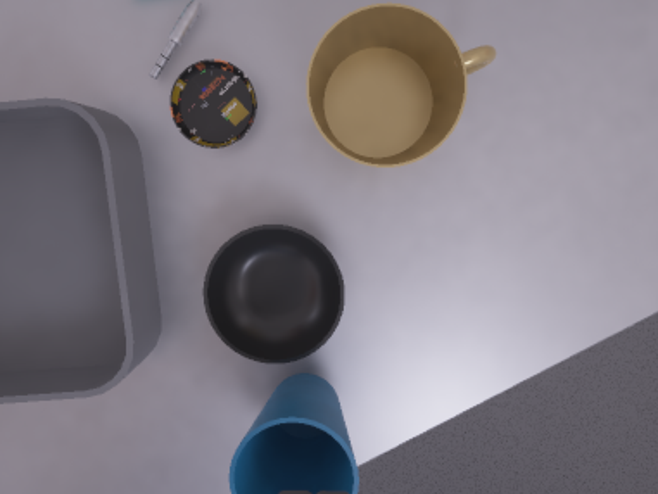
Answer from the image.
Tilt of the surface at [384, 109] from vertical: 90°
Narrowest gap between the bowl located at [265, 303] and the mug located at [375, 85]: 6.0 cm
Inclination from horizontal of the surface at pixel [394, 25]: 85°
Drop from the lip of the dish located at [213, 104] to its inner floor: 0.9 cm
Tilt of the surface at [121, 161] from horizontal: 90°
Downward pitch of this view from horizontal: 83°
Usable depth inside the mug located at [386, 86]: 7.5 cm
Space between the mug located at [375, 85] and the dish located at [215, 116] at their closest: 4.5 cm
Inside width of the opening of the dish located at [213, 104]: 5.9 cm
